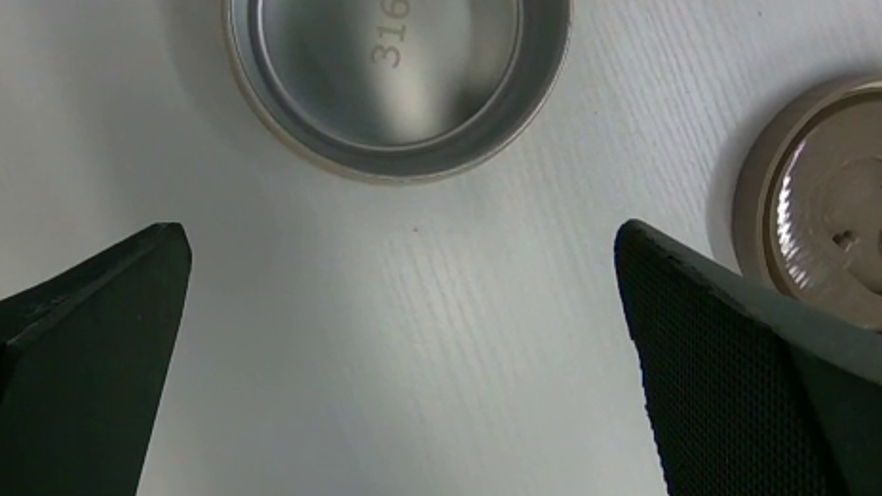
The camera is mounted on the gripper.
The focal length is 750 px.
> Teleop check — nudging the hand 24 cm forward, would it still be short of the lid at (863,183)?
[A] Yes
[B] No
B
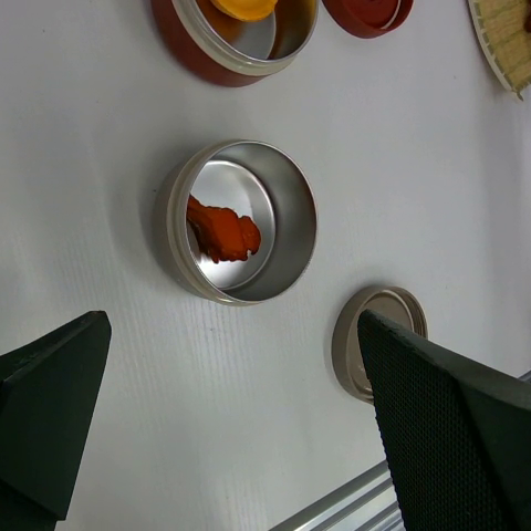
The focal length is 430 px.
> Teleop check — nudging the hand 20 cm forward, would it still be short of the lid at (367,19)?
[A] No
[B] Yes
B
